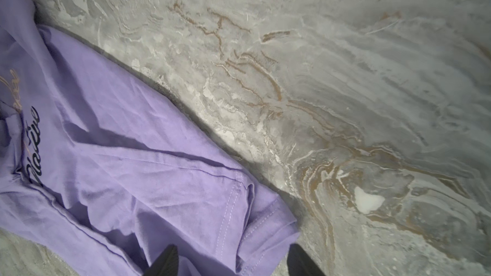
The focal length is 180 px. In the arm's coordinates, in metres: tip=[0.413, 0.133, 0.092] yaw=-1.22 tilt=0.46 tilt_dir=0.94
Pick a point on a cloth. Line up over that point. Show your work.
Cloth: pixel (106, 179)
Spot straight below the gripper: (257, 204)
Offset right in the image: about -0.189 m
Offset up in the image: about 0.004 m
Image right, in the arm's axes = (cos(yaw), sin(yaw)) = (cos(-1.22), sin(-1.22)) = (0.344, -0.939)
Image up, in the arm's axes = (-sin(yaw), cos(yaw)) = (0.939, 0.344)
Move = offset right * image right + offset up * image up = -0.189 * (0.344, -0.939) + 0.004 * (0.939, 0.344) = (-0.061, 0.179) m
Goal = tip + move = (0.413, 0.133) + (-0.061, 0.179) = (0.352, 0.312) m
Distance to move = sqrt((-0.061)^2 + 0.179^2) = 0.189 m
Lined up already (within 0.02 m)? 0.189 >= 0.02, so no
